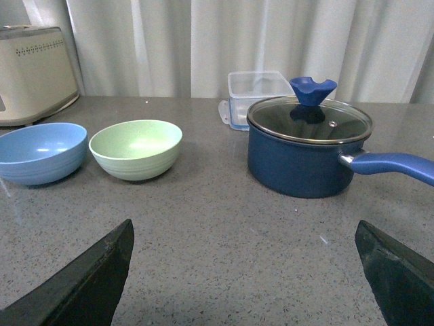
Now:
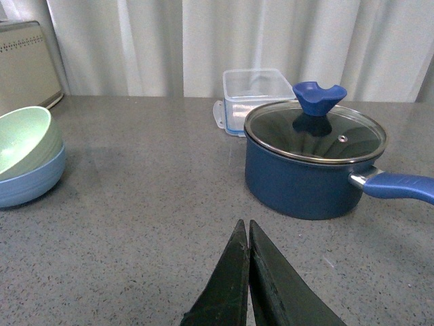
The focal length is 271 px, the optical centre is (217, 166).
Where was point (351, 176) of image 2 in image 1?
[341, 156]
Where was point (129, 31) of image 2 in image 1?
[141, 36]
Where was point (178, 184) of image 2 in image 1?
[187, 169]
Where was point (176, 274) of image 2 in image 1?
[187, 238]
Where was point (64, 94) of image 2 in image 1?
[80, 95]
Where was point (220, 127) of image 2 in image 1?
[224, 122]
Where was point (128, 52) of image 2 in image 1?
[140, 56]
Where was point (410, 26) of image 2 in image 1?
[402, 32]
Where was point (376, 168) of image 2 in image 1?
[363, 150]
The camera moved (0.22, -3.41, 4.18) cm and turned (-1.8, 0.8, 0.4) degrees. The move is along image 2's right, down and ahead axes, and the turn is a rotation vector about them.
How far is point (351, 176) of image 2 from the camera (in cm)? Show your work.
In image 1: (341, 156)
Lens distortion: small
With the camera's turn undone = (341, 156) rotated by (1.8, -0.8, -0.4) degrees = (337, 147)
Shift in y = 147 - 176 = -29 px
Pixels from centre = 147 - 166 = -19 px
Depth = (focal length * move down - pixels from centre * move ahead) / shift = (271 * (-3.41) - (-19) * 4.18) / (-29) = (-924.11 - (-79.42)) / (-29) = -844.69 / (-29) = 29.1 cm
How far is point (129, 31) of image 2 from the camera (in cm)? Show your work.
In image 1: (141, 36)
Lens distortion: small
With the camera's turn undone = (141, 36) rotated by (1.8, -0.8, -0.4) degrees = (135, 25)
Shift in x = 135 - 129 = 6 px, too small to triangulate
Depth by eye: about 61.9 cm
